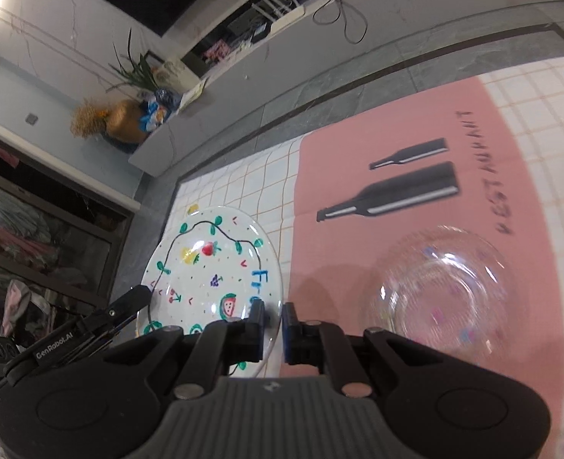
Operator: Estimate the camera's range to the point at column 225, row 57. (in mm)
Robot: roughly 1398 mm
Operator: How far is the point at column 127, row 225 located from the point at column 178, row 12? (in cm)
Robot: roughly 174.9 cm
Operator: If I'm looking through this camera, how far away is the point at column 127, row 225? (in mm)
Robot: roughly 2201 mm
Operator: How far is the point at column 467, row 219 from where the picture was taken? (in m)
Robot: roughly 0.226 m
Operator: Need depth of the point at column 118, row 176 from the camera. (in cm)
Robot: roughly 208.7 cm
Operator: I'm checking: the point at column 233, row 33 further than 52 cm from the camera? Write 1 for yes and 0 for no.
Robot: 1
